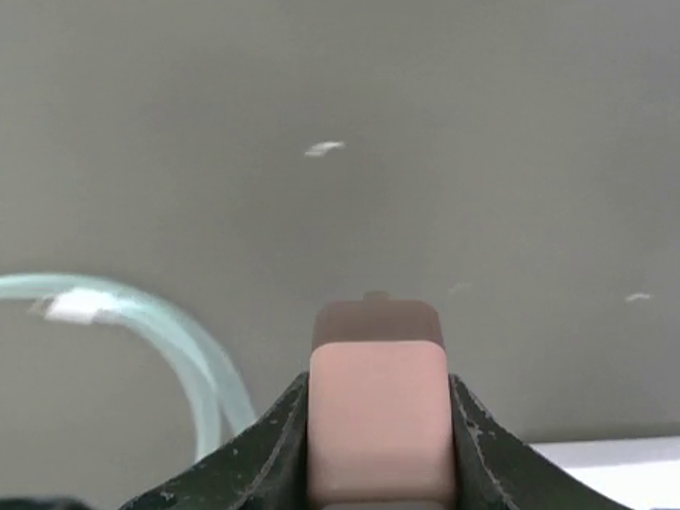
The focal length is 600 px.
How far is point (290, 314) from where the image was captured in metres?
0.26

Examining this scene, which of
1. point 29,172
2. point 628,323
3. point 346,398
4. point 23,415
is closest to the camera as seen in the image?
point 346,398

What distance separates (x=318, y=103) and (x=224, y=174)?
45 mm

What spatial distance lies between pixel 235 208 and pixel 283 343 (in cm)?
6.2

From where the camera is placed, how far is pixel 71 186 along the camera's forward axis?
22.5cm

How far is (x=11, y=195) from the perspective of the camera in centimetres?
22.1

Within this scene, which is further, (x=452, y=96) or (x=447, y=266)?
(x=447, y=266)

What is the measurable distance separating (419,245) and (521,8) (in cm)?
10.5

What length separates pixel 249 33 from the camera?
0.23 metres

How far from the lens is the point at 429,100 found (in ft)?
0.81

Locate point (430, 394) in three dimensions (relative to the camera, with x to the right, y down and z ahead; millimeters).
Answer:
(17, 26, 111)

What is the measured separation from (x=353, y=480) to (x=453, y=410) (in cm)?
2.9

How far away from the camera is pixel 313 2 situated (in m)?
0.23

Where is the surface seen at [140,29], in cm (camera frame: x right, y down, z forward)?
(-6.7, -7.6, 21.7)

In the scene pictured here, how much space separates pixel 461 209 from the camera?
0.27m

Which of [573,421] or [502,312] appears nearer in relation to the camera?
[502,312]

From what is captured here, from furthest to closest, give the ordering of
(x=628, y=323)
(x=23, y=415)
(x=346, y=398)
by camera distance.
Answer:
(x=628, y=323) → (x=23, y=415) → (x=346, y=398)

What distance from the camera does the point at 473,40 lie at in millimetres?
246

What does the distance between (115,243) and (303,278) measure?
7.3 centimetres

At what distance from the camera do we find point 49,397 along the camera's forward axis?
0.24 m

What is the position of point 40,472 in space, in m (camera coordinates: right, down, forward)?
(-0.123, 0.090, 0.252)

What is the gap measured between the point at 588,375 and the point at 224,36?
243 mm

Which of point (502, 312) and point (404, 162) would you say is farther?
point (502, 312)
